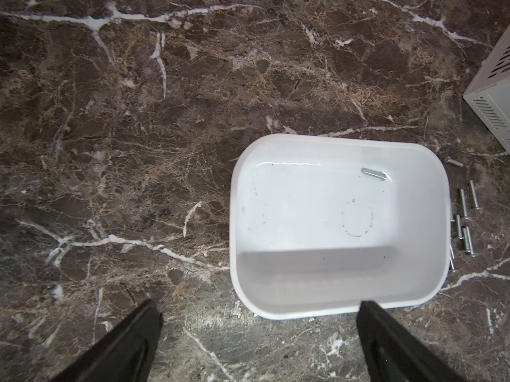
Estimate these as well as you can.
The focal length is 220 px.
right shift needed to reach the screw located at <471, 183>? -> yep
tcp to the screw located at <471, 183> along the approach axis, how far -> 23.6 cm
